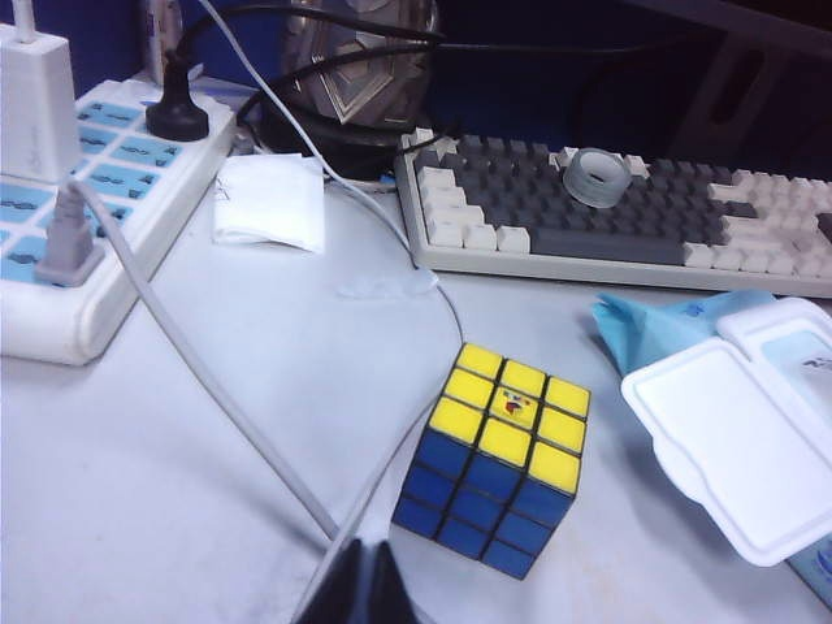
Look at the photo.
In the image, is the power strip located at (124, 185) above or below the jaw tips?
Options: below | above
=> above
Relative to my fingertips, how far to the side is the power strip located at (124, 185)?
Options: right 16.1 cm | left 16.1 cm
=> left 16.1 cm
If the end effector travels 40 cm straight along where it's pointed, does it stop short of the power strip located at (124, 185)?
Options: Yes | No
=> No
